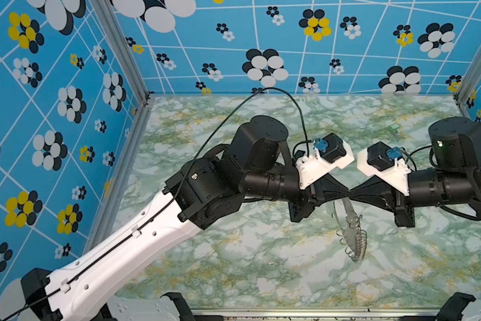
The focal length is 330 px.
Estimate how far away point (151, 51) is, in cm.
111.9
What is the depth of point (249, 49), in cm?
111.6
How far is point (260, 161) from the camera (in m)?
0.454
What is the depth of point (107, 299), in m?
0.415
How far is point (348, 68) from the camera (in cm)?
117.3
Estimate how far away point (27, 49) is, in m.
0.715
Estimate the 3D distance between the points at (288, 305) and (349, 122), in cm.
60.7
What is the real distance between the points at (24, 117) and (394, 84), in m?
1.101
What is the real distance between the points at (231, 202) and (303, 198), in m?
0.115
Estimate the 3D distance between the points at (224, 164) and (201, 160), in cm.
3.2
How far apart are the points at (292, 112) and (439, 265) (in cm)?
63.3
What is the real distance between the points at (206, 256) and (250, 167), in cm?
51.4
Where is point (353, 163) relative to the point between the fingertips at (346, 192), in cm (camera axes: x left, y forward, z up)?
0.7, -8.5, 6.0
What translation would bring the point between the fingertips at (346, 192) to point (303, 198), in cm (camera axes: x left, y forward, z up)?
7.9, -7.3, 0.7
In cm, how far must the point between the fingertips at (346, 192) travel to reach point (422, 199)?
12.2
